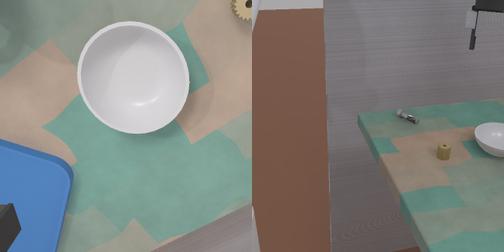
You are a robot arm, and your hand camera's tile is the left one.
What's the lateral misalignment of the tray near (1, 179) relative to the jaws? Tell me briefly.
0.180 m left to line up with the tray near (1, 179).
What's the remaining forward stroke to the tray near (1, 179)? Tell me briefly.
About 0.175 m.
